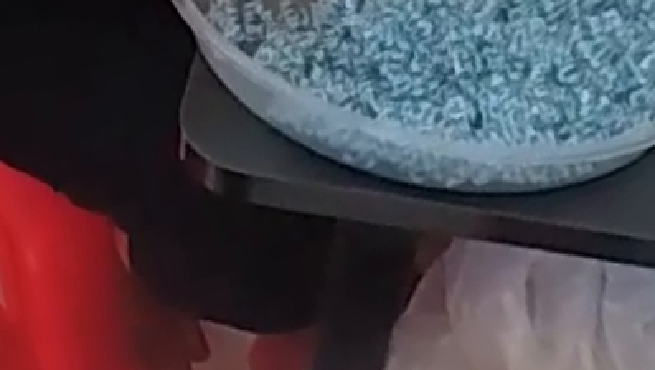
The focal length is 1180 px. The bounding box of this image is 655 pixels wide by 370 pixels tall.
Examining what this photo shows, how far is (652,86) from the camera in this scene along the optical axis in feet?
1.53

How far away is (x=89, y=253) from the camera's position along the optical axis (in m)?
1.00

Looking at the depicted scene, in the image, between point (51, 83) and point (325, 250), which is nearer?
point (51, 83)

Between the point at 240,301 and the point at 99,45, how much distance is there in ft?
0.86

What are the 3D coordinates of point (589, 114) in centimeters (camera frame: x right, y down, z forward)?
(9.3, -2.6, 43.8)

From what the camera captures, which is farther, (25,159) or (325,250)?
(325,250)

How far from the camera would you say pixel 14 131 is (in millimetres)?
818

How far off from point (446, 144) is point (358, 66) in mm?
52

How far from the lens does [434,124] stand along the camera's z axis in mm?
420

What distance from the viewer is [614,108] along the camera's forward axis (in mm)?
448

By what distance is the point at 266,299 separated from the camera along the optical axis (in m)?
0.97

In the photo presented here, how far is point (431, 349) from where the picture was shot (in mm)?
520

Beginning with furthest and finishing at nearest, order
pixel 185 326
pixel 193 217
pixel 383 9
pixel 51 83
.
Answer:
pixel 185 326, pixel 193 217, pixel 51 83, pixel 383 9

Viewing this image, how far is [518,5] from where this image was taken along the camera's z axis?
1.496 ft

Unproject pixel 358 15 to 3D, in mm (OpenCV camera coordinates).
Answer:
(12, -66, 464)

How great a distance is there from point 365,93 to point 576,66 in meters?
0.08

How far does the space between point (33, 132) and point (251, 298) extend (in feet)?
0.80

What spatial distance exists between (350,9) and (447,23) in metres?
0.05

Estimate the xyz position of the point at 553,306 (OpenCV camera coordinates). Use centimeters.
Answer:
(8.9, 4.8, 49.1)

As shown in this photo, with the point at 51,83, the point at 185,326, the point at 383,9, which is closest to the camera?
the point at 383,9

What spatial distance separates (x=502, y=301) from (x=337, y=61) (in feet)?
0.36

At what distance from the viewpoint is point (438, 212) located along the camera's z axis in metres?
0.44

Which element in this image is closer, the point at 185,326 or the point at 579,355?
the point at 579,355
